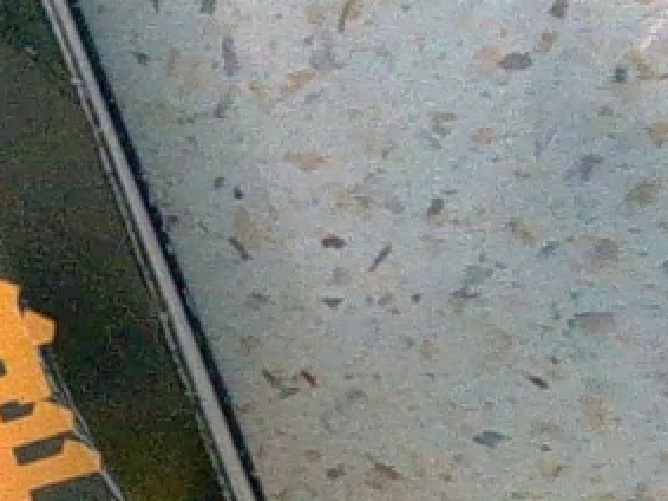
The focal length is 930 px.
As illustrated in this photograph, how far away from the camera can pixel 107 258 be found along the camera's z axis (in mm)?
88

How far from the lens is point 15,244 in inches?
3.47

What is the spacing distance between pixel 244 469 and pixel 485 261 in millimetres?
34

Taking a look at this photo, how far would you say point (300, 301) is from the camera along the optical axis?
0.306 ft

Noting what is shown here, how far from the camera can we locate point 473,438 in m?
0.090

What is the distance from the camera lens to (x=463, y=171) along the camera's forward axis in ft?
0.283

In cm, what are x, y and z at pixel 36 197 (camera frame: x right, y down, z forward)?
(-2.9, -0.5, 8.8)

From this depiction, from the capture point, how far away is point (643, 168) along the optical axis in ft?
0.268

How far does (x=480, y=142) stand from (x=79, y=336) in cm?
4.2

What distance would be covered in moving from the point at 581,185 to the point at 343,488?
3.8 cm

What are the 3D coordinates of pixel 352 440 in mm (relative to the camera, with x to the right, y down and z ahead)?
(2, 19, 94)

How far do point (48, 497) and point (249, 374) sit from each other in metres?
0.024

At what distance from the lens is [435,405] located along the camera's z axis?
0.091 m

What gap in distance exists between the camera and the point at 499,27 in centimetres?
8.3

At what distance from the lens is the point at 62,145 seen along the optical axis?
8.8cm

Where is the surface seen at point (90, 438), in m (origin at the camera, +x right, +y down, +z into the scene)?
(-0.024, 0.018, 0.087)
